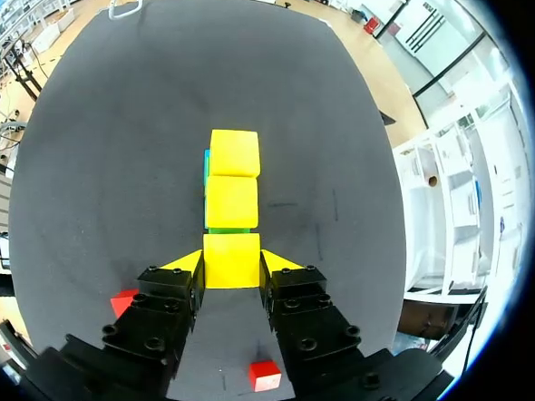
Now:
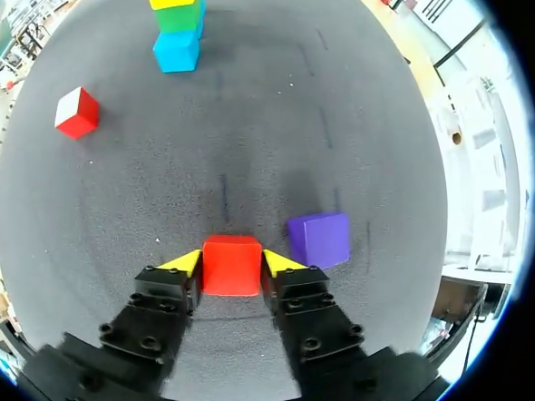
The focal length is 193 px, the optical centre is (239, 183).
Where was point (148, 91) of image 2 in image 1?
hidden
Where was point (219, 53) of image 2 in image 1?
hidden
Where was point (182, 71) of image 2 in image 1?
hidden
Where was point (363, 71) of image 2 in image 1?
[361, 236]
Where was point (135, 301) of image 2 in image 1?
on the gripper
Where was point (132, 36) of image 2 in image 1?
[153, 202]
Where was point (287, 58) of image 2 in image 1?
[307, 251]
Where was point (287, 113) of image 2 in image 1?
hidden
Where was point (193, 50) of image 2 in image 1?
hidden
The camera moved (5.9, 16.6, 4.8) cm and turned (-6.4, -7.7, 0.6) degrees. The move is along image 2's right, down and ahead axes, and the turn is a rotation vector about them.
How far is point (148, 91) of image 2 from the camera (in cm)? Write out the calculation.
Same point in image 1: hidden, so can't triangulate
Estimated depth ≈ 13.3 cm
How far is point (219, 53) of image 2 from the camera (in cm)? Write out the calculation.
Same point in image 1: hidden, so can't triangulate
Estimated depth ≈ 14.1 cm
